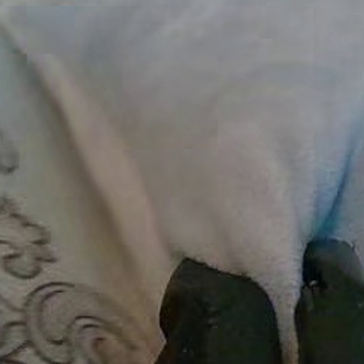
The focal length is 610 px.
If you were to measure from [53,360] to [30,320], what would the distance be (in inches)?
0.50

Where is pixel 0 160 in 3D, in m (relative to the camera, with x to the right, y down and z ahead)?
(-0.055, -0.006, 0.190)

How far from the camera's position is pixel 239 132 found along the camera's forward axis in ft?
0.336

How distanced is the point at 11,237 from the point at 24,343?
36 mm

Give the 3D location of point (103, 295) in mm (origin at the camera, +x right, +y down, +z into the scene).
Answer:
(-20, 29, 156)

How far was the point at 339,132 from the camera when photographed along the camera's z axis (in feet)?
0.332

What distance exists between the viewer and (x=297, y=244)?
0.267 ft

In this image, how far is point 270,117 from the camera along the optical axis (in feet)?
0.343

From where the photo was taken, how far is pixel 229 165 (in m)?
0.095

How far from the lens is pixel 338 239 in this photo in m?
0.088

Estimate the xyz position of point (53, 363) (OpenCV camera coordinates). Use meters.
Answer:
(-0.028, 0.040, 0.133)

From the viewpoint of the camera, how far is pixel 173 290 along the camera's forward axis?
80 mm

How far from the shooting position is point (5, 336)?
0.445 ft

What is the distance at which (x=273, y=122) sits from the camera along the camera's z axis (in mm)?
103
